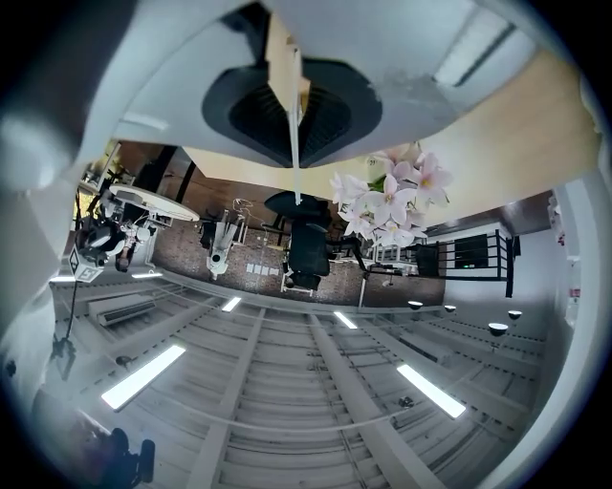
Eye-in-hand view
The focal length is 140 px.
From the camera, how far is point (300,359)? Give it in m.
2.38 metres

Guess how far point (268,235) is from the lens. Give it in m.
4.87 metres

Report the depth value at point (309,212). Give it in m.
1.28 metres

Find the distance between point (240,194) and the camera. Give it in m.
2.34 metres

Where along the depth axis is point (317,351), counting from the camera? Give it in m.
2.72 metres

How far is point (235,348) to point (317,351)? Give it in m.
1.73 metres

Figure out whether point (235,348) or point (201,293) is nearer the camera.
Point (235,348)

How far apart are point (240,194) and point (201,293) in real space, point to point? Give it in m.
4.03 metres

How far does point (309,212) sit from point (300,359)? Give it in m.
2.82 metres

